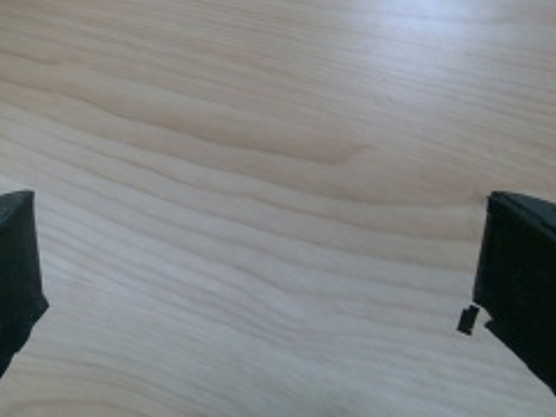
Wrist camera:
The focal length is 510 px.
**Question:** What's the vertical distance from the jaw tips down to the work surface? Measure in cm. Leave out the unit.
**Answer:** 5.8

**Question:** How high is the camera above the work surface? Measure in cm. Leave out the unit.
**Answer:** 15.6

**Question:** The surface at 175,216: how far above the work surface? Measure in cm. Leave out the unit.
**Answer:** 0.0

